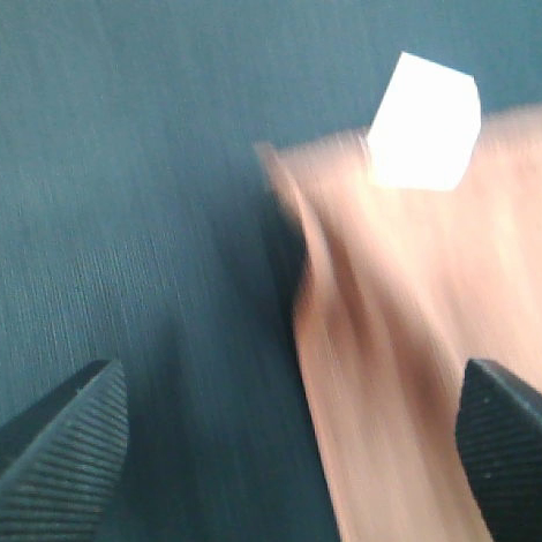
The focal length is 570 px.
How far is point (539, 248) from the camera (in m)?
0.207
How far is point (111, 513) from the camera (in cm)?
17.9
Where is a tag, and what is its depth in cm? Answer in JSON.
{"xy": [422, 122], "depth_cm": 22.0}
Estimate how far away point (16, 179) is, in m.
0.206
